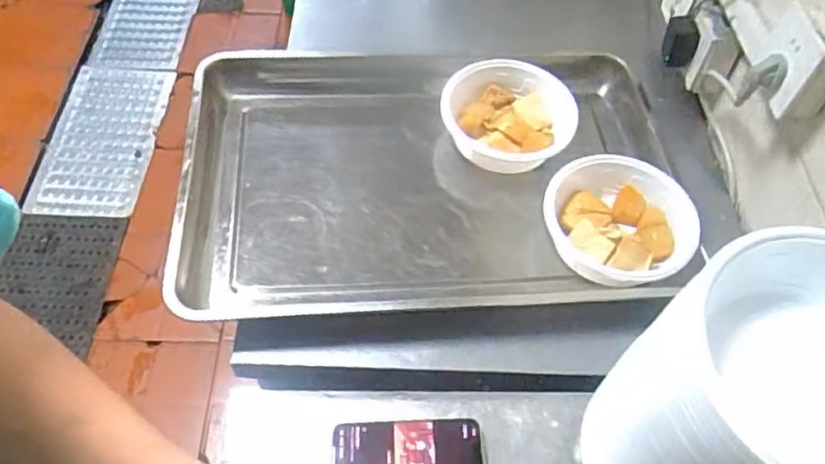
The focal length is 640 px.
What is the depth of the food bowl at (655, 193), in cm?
74.5
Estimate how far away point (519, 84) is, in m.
0.79
